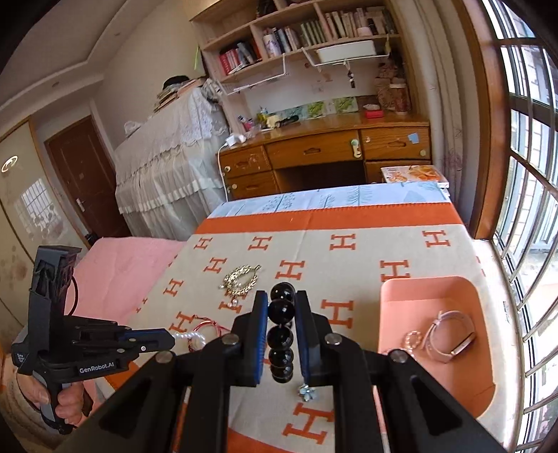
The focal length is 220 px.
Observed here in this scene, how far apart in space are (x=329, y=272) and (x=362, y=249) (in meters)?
0.073

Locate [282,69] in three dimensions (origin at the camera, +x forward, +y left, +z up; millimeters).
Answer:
(1200, -22, 1065)

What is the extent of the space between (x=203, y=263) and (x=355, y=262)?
0.323m

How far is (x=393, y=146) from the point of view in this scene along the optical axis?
85.1cm

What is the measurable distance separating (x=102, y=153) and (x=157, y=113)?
1902mm

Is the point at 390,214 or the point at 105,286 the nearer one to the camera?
the point at 390,214

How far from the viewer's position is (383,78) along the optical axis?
989 mm

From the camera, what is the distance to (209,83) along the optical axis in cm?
114.6

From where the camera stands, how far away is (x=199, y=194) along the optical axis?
4.470 ft

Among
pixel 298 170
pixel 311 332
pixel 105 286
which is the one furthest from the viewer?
pixel 298 170

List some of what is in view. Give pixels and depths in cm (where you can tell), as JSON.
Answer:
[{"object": "black bead bracelet", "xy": [281, 328]}, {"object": "box", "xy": [436, 290], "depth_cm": 21.6}, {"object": "small ring bracelet", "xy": [412, 339]}, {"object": "pink watch", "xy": [452, 337], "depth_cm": 17.3}]

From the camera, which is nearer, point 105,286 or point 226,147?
point 105,286

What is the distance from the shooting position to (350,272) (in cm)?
32.0

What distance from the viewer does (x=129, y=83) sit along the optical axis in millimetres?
1598

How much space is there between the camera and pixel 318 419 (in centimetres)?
16.0

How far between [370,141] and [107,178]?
11.357 feet

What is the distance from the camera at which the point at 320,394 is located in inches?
7.29

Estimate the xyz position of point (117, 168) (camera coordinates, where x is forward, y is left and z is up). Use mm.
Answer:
(1864, 1770, 666)
